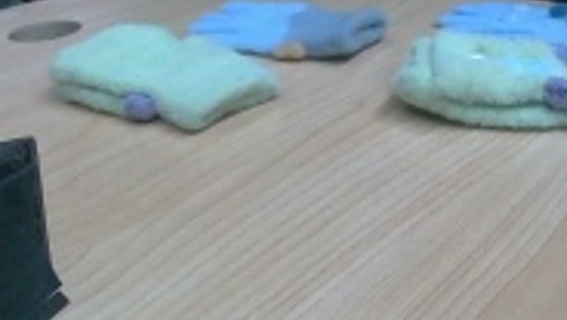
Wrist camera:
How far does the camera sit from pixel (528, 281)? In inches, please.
It's 8.0 inches away.
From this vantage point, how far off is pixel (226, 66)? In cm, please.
It's about 33.5 centimetres away.
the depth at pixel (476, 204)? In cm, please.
Around 24.4 centimetres.
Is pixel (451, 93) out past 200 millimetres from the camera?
yes
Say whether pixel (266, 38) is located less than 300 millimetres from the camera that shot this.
no
